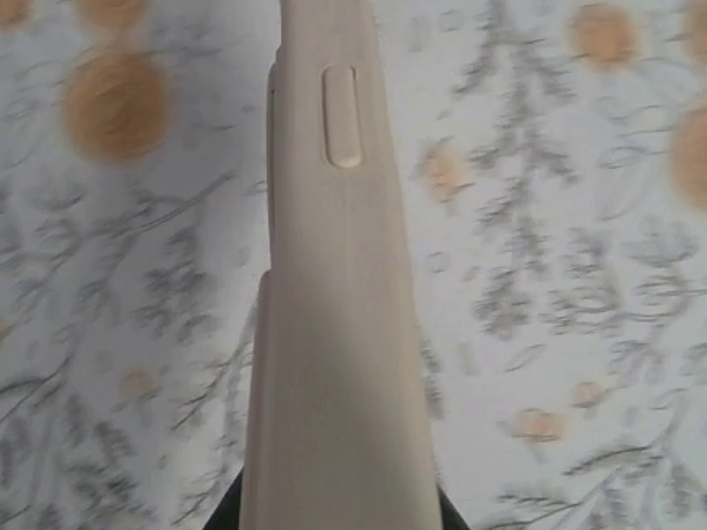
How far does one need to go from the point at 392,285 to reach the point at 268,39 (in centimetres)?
18.1

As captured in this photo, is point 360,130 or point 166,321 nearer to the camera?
point 360,130

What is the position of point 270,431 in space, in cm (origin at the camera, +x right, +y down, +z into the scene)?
(-0.8, 1.5, 6.6)

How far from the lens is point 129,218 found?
0.237 meters

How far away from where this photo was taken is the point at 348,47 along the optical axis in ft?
0.278

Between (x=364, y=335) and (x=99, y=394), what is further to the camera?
(x=99, y=394)

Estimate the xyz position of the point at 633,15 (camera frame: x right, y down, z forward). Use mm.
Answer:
(89, -80, 226)

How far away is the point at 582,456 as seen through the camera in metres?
0.235

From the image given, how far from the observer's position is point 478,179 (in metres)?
0.231

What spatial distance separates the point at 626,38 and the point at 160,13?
154 mm

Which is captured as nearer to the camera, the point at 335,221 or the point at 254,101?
the point at 335,221

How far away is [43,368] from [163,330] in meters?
0.046

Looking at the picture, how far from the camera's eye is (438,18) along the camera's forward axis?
9.01 inches

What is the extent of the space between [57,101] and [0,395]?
105mm

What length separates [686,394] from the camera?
0.763 ft

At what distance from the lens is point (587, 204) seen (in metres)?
0.230

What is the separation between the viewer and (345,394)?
0.065 meters

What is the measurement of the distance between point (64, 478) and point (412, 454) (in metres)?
0.216

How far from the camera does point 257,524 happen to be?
6.7 cm

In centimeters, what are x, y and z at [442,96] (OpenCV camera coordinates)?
(2.9, -5.5, 23.0)

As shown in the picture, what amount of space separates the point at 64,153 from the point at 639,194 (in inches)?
7.59
